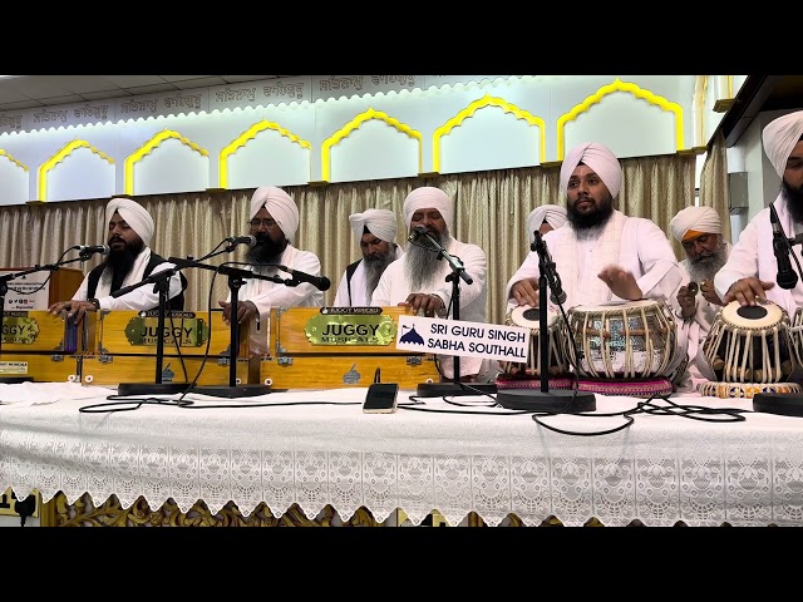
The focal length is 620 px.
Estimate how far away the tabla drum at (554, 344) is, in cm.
216.0
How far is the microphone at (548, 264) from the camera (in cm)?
163.2
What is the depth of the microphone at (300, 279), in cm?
224.0
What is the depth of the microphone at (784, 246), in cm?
163.4
